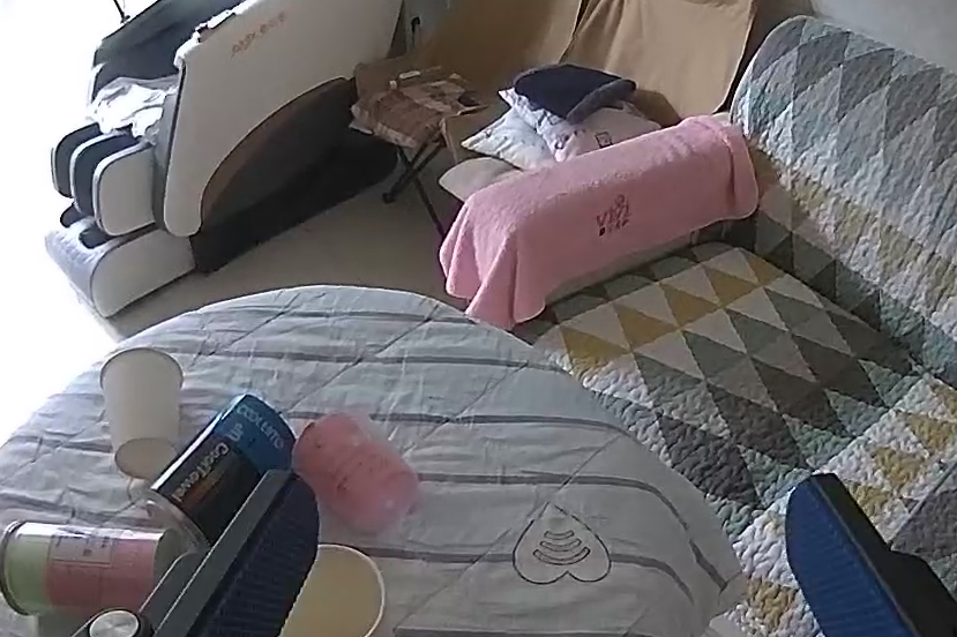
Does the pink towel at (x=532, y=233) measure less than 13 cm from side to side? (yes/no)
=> No.
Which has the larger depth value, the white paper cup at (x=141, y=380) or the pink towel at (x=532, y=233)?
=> The pink towel.
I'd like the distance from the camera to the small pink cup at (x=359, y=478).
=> 44.1 cm.
